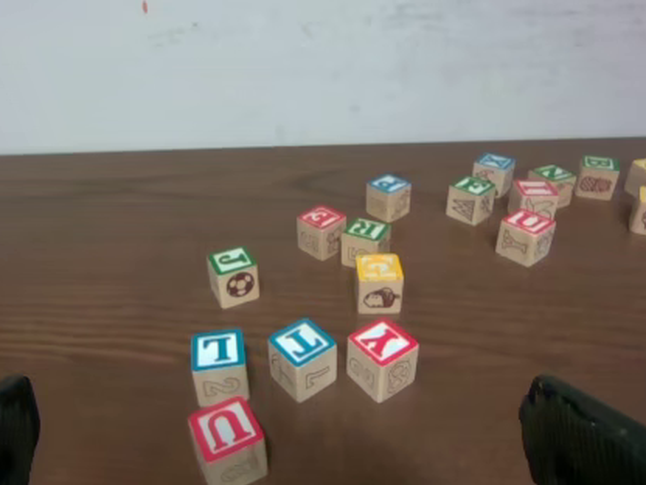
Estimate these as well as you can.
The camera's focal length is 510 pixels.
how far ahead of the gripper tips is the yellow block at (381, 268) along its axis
Still 0.231 meters.
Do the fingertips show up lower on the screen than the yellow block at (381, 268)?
Yes.
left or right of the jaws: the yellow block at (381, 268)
Confirmed: right.
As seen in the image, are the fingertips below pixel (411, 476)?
No.
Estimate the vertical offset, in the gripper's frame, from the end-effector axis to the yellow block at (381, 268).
Shift 0.107 meters down.
